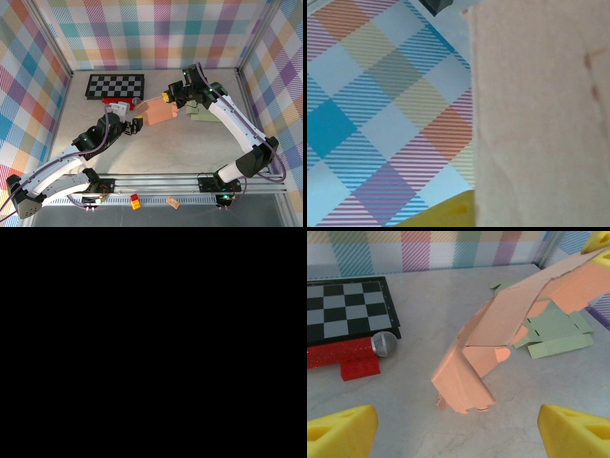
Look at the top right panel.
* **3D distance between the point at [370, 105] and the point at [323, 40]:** 175 mm
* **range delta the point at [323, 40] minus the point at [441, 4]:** 191 mm
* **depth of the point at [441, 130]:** 768 mm
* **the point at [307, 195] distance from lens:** 695 mm
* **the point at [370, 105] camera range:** 753 mm
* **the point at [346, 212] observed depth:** 700 mm
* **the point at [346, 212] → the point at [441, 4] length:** 422 mm
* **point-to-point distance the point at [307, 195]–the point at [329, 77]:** 233 mm
